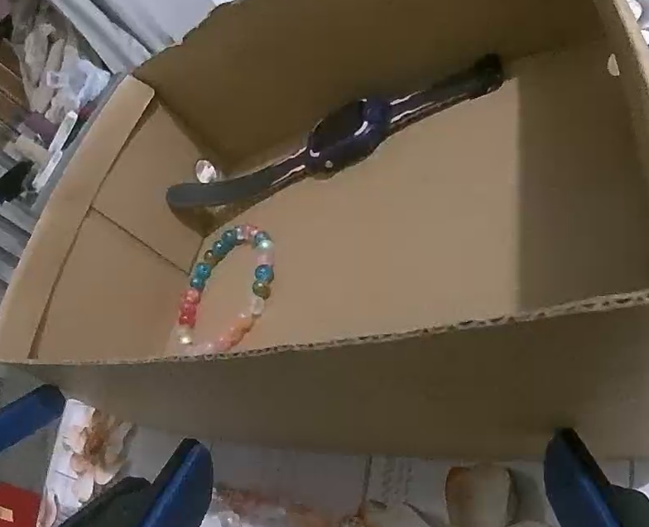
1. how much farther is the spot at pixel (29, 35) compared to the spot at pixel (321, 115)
143.1 centimeters.
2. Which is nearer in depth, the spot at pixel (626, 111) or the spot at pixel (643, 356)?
The spot at pixel (643, 356).
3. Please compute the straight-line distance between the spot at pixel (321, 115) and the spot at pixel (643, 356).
31.0 centimeters.
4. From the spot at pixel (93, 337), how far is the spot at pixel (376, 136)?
20.5 centimeters.
